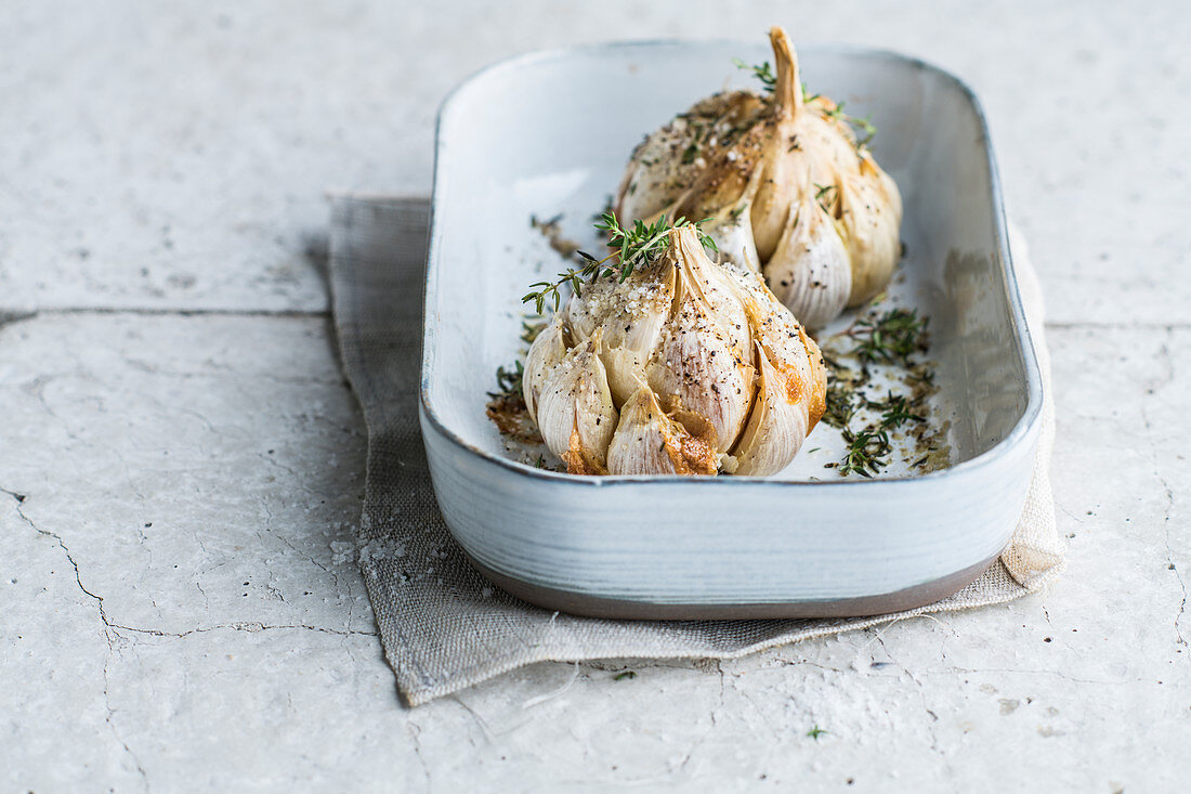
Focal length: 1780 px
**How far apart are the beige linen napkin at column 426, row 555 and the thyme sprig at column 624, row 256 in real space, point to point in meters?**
~0.091 m

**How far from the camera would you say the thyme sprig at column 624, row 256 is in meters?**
~0.442 m

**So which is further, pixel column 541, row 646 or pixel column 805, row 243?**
pixel column 805, row 243

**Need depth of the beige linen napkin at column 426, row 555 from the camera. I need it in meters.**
~0.454 m

